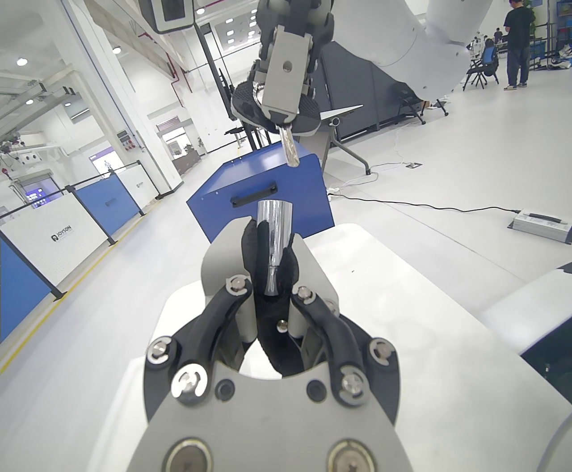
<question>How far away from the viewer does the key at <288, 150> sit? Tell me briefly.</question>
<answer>Looks like 12.8 centimetres.</answer>
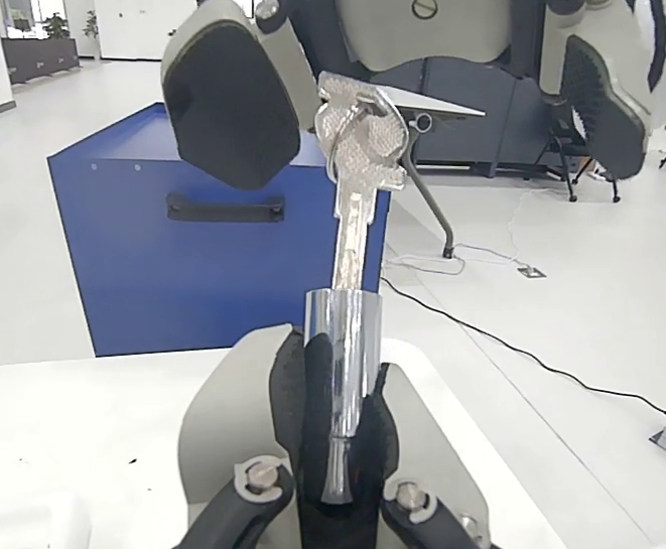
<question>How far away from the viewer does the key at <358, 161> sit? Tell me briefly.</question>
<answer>Looks like 13.5 centimetres.</answer>
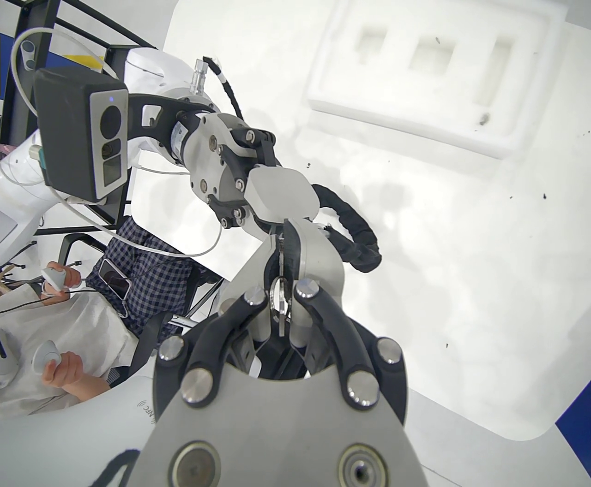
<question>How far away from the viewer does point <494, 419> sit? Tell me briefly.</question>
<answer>Looks like 31.1 centimetres.</answer>
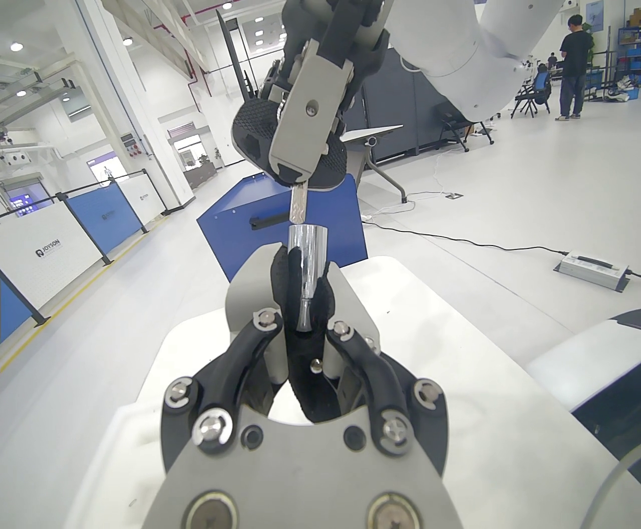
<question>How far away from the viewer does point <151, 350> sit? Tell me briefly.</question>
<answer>Looks like 154.1 centimetres.</answer>
